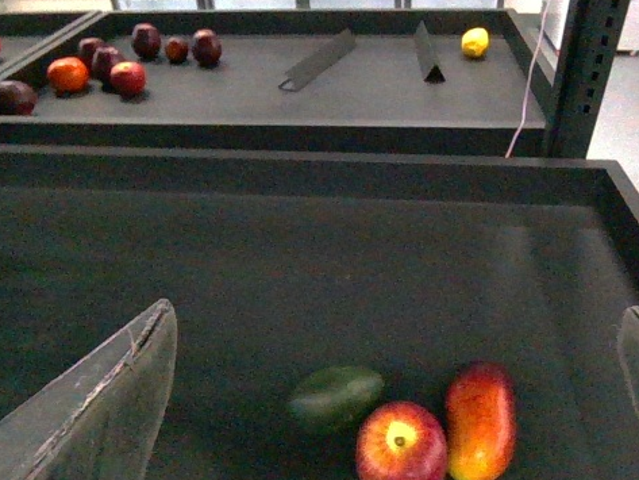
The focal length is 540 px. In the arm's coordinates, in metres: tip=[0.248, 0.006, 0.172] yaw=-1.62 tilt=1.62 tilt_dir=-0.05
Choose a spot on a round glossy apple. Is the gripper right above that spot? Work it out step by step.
Round glossy apple: pixel (400, 456)
Where the gripper would land: below the picture
Error right in the picture ≈ 0.022 m
Error up in the picture ≈ 0.217 m
Picture right, in the arm's axes = (cos(yaw), sin(yaw)) = (cos(-1.62), sin(-1.62)) = (-0.049, -0.999)
Picture up, in the arm's axes = (-sin(yaw), cos(yaw)) = (0.999, -0.049)
Move = error right × picture right + error up × picture up = 0.022 × (-0.049, -0.999) + 0.217 × (0.999, -0.049) = (0.216, -0.033) m
Goal = tip + move = (0.248, 0.006) + (0.216, -0.033) = (0.464, -0.027) m
Length of the move = √(0.216² + (-0.033)²) = 0.219 m
Lined up (within 0.02 m)? 0.219 ≥ 0.02, so no
